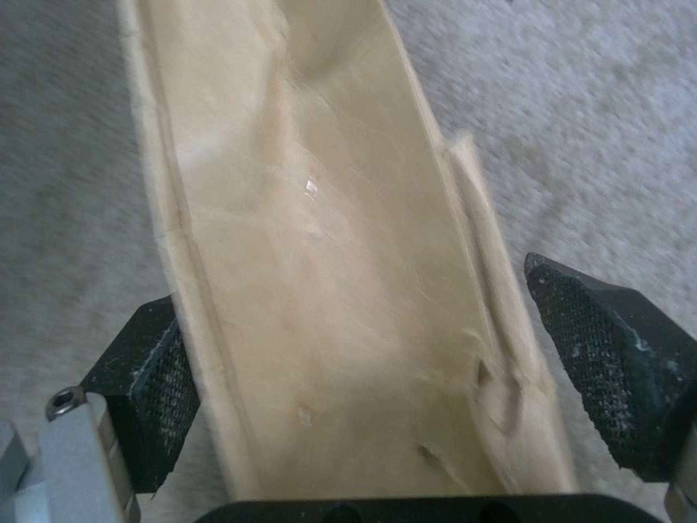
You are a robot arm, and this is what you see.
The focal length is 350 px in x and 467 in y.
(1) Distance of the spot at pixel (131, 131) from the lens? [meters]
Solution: 0.143 meters
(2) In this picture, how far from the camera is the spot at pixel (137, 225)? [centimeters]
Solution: 13.6 centimeters
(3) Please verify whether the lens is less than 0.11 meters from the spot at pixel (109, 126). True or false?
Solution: false
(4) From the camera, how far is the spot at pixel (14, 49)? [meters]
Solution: 0.151 meters
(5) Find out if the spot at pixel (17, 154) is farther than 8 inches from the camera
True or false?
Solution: false
